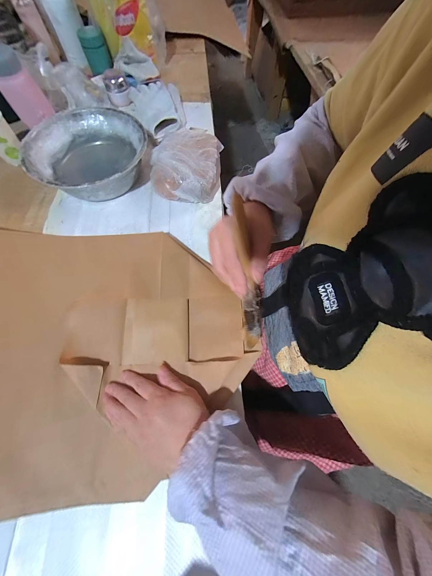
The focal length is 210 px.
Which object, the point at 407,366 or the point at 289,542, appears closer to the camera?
the point at 407,366

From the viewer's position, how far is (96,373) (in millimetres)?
287

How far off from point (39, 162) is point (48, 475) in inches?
20.58

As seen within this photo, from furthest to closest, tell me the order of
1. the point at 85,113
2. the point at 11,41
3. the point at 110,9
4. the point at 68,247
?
1. the point at 11,41
2. the point at 110,9
3. the point at 85,113
4. the point at 68,247

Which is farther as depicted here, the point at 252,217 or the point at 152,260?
the point at 152,260

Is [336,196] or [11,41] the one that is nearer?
[336,196]

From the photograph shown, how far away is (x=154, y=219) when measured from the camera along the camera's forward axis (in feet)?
1.393

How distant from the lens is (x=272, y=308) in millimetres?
335

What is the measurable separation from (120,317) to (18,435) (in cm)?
17.7

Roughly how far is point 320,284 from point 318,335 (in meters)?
0.049

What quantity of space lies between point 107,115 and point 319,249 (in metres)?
0.543

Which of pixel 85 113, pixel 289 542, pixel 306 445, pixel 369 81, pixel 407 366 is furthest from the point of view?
pixel 85 113

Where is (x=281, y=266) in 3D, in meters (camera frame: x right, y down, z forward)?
(0.112, -0.037, 0.349)

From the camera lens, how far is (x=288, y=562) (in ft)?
0.512

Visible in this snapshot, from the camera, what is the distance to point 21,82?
41.6 centimetres

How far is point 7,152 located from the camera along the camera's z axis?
1.464 feet

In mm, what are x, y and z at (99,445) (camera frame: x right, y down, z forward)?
(-147, 199, 260)

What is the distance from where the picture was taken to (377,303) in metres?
0.160

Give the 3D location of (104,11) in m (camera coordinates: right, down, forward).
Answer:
(-0.279, -0.688, 0.510)

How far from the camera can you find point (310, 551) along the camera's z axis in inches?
6.07

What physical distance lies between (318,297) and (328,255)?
4.1 centimetres

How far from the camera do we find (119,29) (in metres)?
0.534

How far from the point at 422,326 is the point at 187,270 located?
11.04 inches
